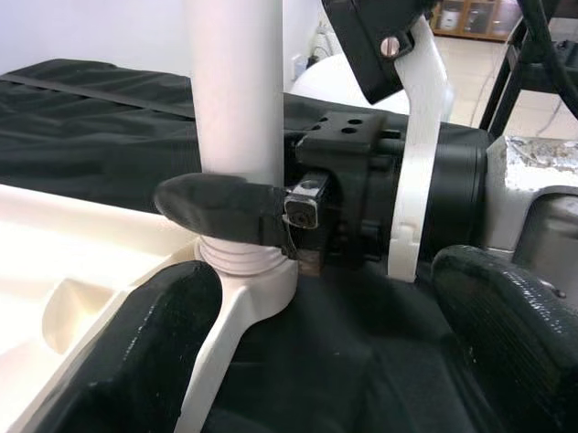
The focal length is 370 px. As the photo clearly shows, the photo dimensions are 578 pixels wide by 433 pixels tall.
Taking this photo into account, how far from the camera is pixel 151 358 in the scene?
64 mm

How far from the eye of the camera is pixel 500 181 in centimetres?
11.5

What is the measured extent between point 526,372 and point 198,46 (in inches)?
5.35

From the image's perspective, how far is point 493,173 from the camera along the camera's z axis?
12.1 cm

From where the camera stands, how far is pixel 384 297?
0.200 metres

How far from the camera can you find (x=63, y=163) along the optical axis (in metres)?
0.283

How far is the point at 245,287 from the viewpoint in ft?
0.562

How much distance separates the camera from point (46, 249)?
207 millimetres

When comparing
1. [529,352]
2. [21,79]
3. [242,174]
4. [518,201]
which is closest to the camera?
[529,352]

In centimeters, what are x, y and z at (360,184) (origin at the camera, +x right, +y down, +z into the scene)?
(2.5, -1.1, 13.2)

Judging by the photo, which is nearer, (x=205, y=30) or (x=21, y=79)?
(x=205, y=30)

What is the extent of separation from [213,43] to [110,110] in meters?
0.276

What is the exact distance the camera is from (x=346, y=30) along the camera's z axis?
11.9 cm

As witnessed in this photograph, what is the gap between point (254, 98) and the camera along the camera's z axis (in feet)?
0.456

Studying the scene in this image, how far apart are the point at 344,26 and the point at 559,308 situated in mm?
99

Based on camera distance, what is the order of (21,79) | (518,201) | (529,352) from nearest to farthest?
(529,352)
(518,201)
(21,79)

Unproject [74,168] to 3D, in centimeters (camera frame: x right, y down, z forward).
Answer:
(-16.1, -3.6, 27.9)

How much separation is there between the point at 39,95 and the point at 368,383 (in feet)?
1.415

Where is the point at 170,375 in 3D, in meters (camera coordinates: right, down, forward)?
(-0.023, 0.031, 0.071)

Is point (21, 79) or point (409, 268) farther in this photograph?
point (21, 79)

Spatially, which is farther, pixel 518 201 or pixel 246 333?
pixel 246 333

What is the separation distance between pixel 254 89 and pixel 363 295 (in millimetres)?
122

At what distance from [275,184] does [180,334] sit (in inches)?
3.66
